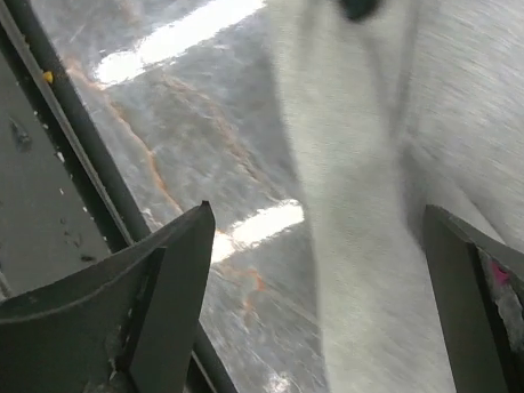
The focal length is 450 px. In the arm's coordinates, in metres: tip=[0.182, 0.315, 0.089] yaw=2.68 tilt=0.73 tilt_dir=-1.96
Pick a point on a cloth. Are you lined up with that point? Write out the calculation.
Cloth: at (509, 91)
Spot straight below the gripper: (328, 175)
Error right in the picture ≈ 0.087 m
Error up in the picture ≈ 0.041 m
Picture right, in the arm's axes = (cos(yaw), sin(yaw)) = (cos(2.68), sin(2.68)) = (-0.895, 0.445)
Picture up, in the arm's axes = (-sin(yaw), cos(yaw)) = (-0.445, -0.895)
Move = error right · picture right + error up · picture up = 0.087 · (-0.895, 0.445) + 0.041 · (-0.445, -0.895) = (-0.096, 0.002) m
Target = tip + move = (0.182, 0.315) + (-0.096, 0.002) = (0.086, 0.317) m
Distance to move = √((-0.096)² + 0.002²) = 0.096 m
Lined up (within 0.02 m)? 0.096 ≥ 0.02, so no
